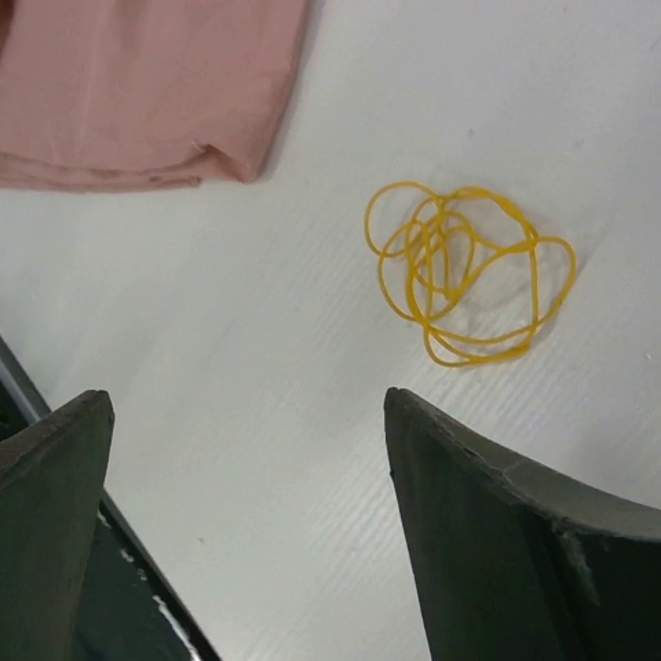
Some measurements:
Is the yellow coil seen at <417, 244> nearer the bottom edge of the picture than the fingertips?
no
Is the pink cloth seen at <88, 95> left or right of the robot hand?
left
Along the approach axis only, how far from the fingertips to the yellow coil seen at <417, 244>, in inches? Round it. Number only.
5
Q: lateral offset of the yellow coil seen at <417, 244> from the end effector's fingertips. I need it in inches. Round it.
right 3
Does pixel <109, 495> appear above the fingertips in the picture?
no
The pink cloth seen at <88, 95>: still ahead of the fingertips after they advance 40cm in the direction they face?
no
